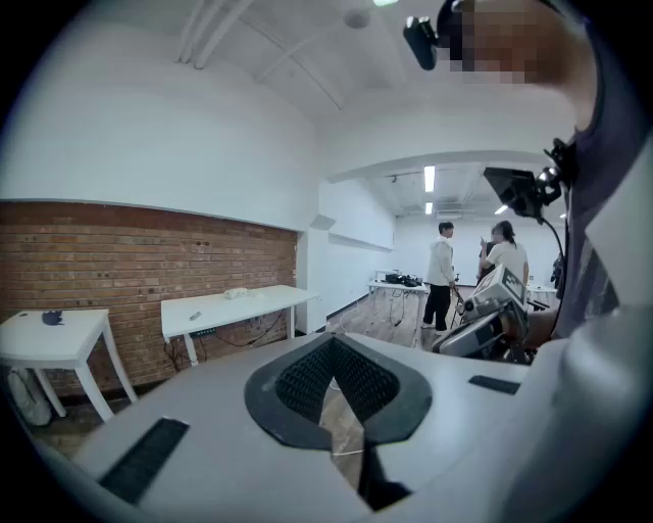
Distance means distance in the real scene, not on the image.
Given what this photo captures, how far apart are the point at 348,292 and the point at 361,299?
2.518 ft

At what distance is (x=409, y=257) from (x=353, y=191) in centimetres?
363.4

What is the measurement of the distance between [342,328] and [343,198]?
2.067m

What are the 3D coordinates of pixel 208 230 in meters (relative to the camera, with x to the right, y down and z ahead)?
(-0.978, -0.238, 1.057)

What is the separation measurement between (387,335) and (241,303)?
185.2 centimetres

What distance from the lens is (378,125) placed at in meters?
1.362

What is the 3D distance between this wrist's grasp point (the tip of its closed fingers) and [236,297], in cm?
120.5

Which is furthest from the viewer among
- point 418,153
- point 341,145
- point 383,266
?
point 383,266

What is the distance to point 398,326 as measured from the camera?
7.086 ft

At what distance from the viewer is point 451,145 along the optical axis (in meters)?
0.993

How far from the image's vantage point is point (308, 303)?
179.5 centimetres

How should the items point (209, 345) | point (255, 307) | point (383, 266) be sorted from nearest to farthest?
point (255, 307), point (209, 345), point (383, 266)

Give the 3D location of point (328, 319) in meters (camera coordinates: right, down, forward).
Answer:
(-0.010, 0.975, 2.406)

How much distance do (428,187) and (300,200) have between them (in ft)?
10.019

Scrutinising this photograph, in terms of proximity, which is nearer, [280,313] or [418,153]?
[418,153]

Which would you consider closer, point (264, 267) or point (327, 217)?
point (264, 267)

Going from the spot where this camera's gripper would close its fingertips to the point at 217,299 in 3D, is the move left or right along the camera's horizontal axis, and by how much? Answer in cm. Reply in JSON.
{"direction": "left", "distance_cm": 82.3}

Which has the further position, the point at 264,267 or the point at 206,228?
the point at 264,267

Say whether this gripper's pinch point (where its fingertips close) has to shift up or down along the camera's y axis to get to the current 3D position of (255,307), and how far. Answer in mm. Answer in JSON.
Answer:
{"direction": "down", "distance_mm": 259}

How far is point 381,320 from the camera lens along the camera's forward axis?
2.428 metres

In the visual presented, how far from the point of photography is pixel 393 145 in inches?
50.74

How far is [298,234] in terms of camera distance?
74.36 inches

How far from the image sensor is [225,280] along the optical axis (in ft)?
3.916

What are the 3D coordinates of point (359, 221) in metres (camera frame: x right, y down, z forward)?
(0.628, -0.776, 3.024)

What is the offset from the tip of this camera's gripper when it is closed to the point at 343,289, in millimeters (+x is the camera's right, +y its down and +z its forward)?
(264, 504, 2687)

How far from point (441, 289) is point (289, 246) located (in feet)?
7.082

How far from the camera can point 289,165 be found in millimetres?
1544
